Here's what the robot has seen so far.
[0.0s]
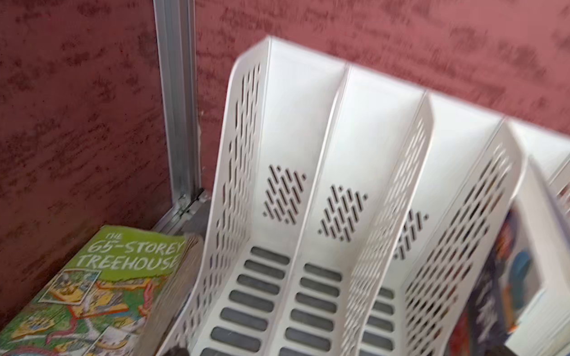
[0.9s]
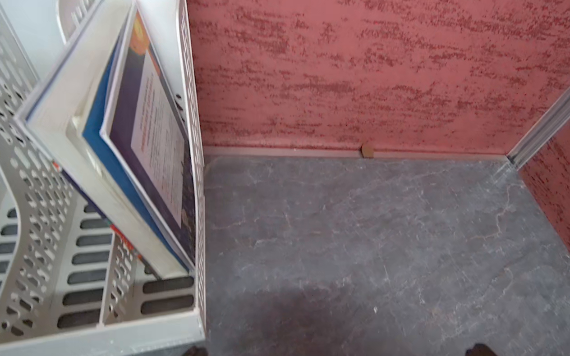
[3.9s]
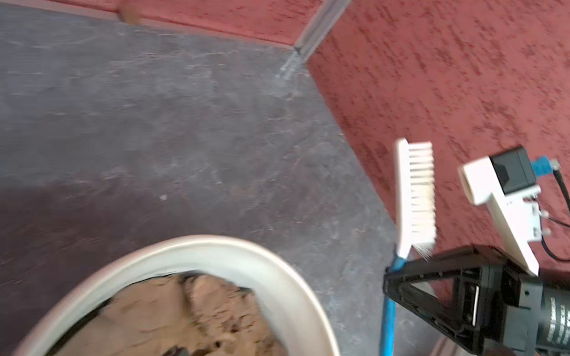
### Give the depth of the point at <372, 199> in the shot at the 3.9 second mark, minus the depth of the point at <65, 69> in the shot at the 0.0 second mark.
14.4 inches

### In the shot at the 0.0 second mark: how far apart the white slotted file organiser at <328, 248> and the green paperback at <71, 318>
around 11.3 inches

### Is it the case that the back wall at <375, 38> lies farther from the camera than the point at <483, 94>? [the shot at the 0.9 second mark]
no

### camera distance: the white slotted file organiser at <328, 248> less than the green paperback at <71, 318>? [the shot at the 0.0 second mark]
no

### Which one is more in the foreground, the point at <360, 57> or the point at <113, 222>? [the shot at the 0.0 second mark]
the point at <360, 57>

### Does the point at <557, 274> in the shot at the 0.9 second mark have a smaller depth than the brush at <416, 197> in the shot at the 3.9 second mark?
no

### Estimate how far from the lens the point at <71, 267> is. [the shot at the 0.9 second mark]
around 16.5 inches

